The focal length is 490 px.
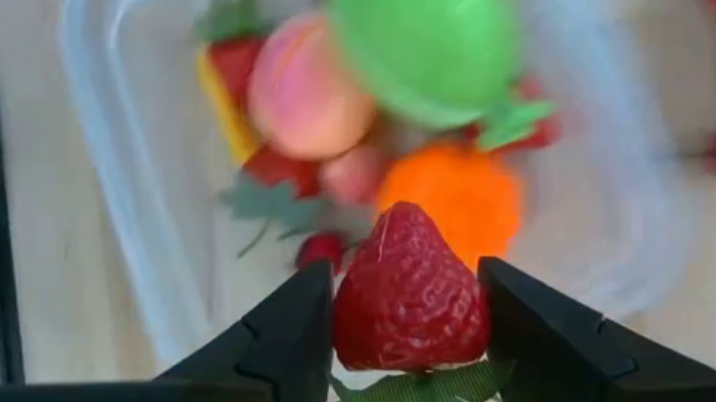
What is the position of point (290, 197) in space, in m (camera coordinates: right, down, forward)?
(-0.027, -0.002, 0.199)

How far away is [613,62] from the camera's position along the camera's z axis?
0.598ft

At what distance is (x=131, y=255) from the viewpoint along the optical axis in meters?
0.262

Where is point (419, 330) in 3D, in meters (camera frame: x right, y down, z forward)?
(0.011, 0.023, 0.088)

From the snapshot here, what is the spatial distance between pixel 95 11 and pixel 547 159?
184mm

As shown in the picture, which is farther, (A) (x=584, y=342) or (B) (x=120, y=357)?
(B) (x=120, y=357)

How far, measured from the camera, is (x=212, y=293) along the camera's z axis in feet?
0.808

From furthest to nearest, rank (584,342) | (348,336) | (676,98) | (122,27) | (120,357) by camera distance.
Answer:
(120,357) → (122,27) → (676,98) → (348,336) → (584,342)

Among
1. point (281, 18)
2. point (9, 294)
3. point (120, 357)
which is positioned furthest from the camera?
point (9, 294)

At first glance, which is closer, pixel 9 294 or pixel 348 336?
pixel 348 336

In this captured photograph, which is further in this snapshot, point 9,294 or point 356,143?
point 9,294

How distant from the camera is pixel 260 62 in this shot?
0.598 feet

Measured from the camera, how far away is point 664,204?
179 mm

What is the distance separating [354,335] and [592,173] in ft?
0.448

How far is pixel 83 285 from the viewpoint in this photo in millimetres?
274

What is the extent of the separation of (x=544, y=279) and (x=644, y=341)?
5.21 inches

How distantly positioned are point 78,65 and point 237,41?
2.39 inches

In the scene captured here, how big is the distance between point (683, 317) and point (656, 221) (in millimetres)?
37

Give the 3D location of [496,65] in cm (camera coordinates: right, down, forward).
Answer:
(4.2, -4.2, 14.8)

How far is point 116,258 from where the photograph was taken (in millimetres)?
266

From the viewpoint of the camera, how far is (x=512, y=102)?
0.157 m

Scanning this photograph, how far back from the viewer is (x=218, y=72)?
0.206 m

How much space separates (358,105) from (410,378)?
0.108 meters
